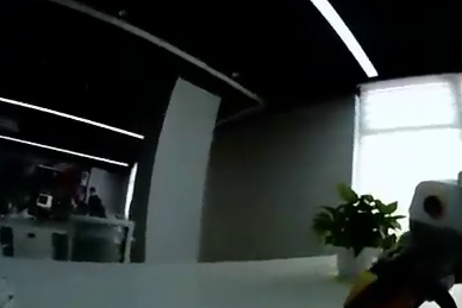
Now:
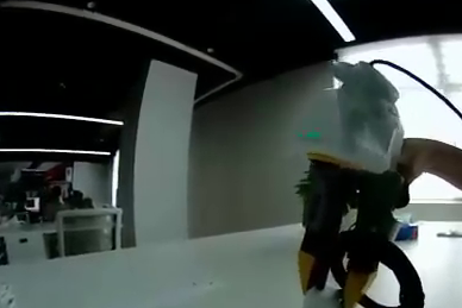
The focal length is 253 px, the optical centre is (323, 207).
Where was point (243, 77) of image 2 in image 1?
[265, 106]
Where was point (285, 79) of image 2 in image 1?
[307, 111]
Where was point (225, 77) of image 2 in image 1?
[248, 104]
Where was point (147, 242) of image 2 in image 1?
[157, 259]
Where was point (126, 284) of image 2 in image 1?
[133, 301]
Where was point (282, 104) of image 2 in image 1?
[303, 136]
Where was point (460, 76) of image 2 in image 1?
out of view
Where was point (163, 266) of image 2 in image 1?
[172, 288]
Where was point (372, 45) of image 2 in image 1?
[393, 82]
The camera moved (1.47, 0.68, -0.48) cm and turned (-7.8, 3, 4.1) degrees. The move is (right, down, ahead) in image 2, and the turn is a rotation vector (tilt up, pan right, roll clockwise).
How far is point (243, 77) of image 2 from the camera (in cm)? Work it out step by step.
In image 1: (265, 106)
Lens distortion: too large to triangulate
Estimated depth ≈ 306.5 cm
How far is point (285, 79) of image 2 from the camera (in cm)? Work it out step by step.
In image 1: (307, 111)
Lens distortion: too large to triangulate
Estimated depth ≈ 281.9 cm
